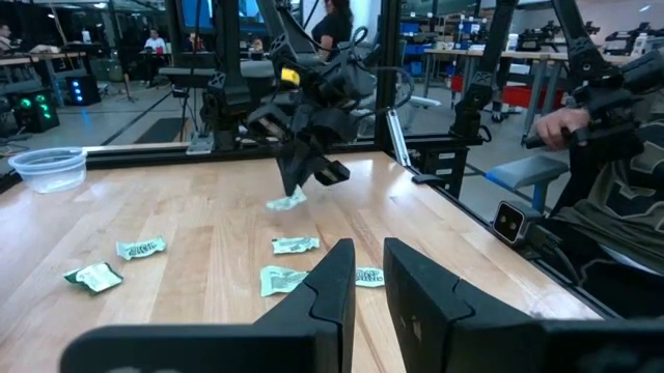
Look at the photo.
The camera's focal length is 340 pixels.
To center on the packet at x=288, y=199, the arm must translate left.
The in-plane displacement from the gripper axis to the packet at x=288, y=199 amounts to 8.3 centimetres left and 13.6 centimetres down.
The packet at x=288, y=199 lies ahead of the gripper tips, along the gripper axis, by 39.1 centimetres.
